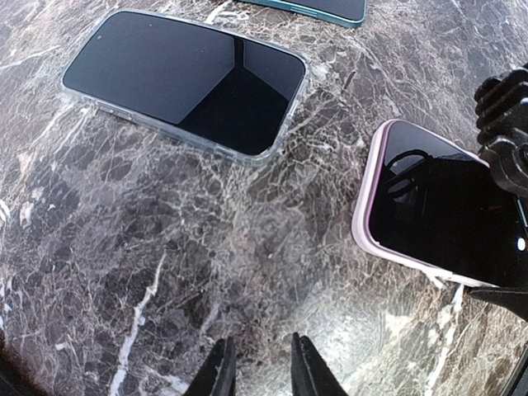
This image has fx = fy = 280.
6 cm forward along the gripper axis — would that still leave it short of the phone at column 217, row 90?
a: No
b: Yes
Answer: b: Yes
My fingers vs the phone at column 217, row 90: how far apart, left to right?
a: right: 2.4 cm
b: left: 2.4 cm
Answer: b: left: 2.4 cm
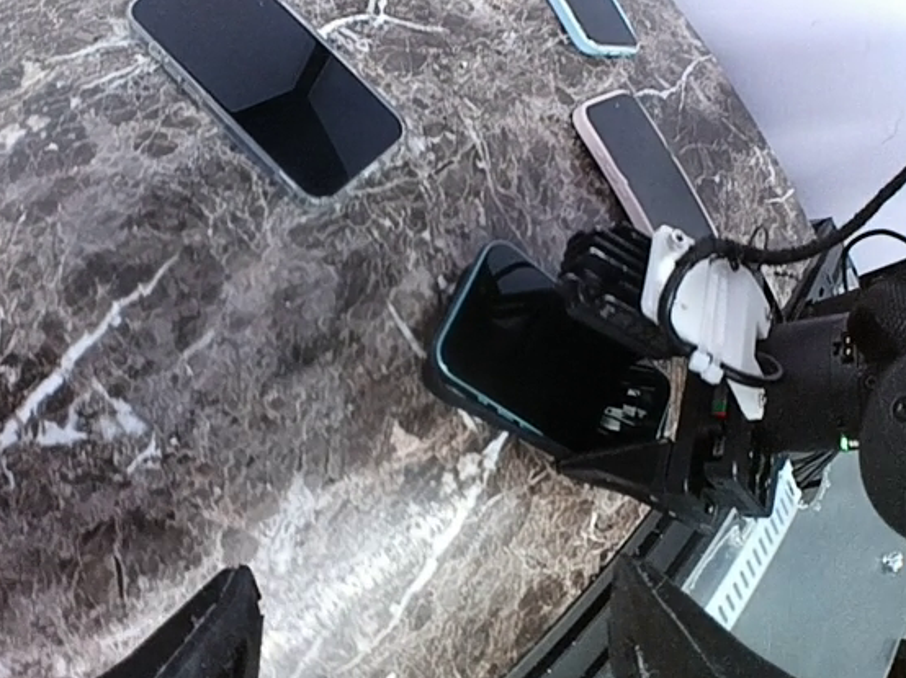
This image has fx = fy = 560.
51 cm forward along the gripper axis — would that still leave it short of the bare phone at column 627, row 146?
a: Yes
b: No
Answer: b: No
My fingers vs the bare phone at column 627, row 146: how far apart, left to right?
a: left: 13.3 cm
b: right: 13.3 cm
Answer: b: right: 13.3 cm
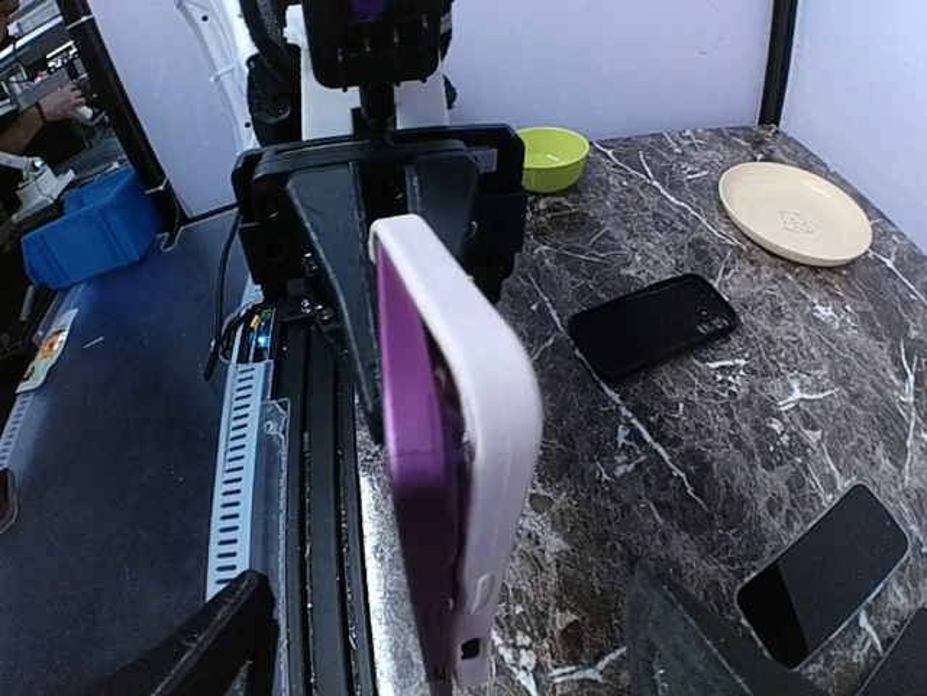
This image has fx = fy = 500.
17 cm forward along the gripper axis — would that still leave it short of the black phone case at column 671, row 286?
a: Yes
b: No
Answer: a: Yes
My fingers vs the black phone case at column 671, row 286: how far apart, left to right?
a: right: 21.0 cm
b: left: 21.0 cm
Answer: a: right: 21.0 cm
